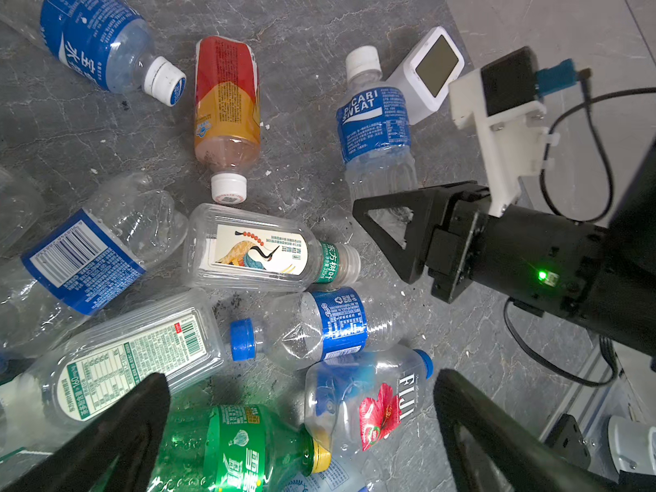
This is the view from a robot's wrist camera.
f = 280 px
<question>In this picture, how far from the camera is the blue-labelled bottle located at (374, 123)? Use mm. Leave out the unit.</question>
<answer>246</answer>
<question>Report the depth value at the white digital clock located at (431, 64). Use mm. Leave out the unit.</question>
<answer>391</answer>
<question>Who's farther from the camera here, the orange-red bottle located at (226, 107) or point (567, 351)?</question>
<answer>point (567, 351)</answer>
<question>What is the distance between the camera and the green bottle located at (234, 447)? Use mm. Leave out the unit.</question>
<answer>181</answer>
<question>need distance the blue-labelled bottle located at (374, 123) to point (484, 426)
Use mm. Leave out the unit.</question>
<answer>225</answer>
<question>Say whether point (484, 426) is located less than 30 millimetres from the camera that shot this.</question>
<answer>no</answer>
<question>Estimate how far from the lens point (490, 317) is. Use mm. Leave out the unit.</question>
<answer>429</answer>
